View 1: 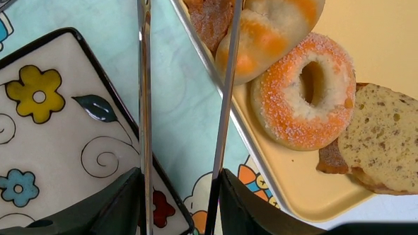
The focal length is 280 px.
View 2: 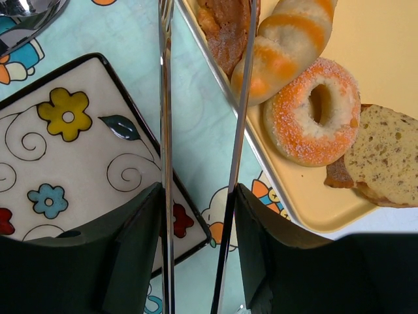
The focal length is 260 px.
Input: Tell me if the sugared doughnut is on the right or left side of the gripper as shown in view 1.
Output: Right
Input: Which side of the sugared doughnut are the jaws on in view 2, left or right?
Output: Left
